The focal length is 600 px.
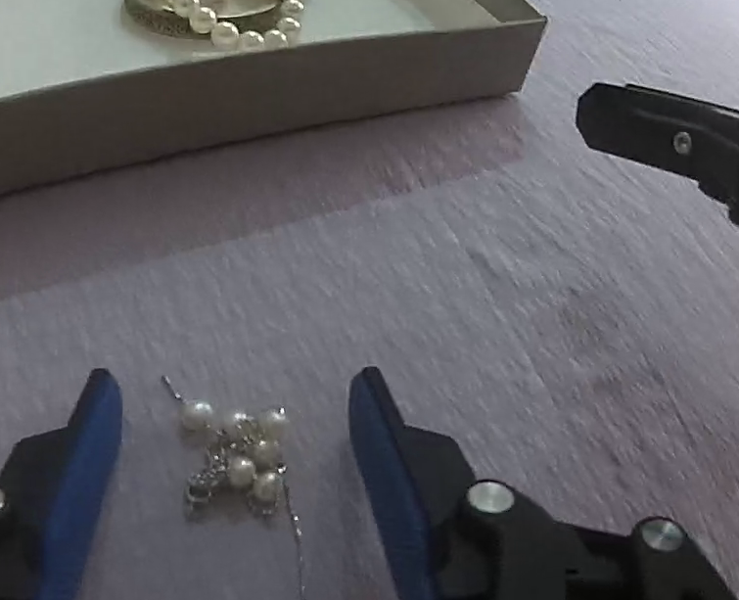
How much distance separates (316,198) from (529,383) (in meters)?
0.08

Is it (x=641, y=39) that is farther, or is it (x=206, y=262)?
(x=641, y=39)

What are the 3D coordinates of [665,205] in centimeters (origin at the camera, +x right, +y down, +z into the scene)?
(11.8, -3.3, 21.4)

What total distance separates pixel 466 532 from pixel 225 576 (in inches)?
2.14

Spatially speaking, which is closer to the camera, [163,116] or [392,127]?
[163,116]

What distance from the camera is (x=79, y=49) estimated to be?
0.592 ft

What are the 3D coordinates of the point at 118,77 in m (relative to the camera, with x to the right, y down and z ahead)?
(-0.059, -0.053, 0.128)

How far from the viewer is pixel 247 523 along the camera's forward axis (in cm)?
11.5

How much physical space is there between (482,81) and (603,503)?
14.6 centimetres

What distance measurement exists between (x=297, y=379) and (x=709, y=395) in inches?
5.08

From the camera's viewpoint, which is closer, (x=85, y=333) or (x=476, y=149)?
(x=85, y=333)

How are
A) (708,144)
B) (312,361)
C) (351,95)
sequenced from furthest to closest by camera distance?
(351,95) > (312,361) > (708,144)

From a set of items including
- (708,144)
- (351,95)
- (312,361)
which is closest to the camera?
(708,144)

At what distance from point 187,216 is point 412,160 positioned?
7.5 cm

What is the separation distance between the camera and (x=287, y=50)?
0.15 m

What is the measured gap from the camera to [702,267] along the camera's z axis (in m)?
0.20

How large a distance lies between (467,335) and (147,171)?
0.323ft

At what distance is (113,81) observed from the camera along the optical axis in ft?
0.42

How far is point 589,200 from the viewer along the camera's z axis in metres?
0.20

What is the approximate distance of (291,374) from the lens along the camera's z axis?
0.447ft

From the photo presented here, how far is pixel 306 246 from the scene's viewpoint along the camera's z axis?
15.8cm

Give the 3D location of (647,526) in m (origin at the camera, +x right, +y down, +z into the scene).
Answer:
(0.043, 0.034, 0.079)

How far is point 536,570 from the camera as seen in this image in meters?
0.07
